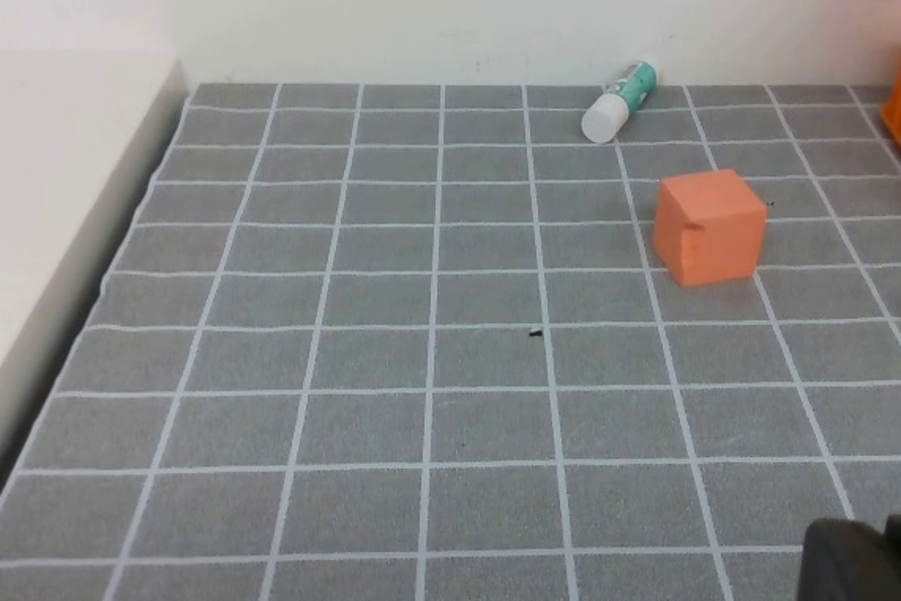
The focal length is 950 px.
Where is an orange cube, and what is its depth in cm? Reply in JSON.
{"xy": [710, 224], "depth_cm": 41.0}
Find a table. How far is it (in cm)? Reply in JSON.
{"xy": [396, 431], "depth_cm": 36.1}
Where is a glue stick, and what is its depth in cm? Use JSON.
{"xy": [619, 101], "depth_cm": 52.9}
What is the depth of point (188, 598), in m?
0.30
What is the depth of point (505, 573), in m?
0.31
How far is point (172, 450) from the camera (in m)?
0.35
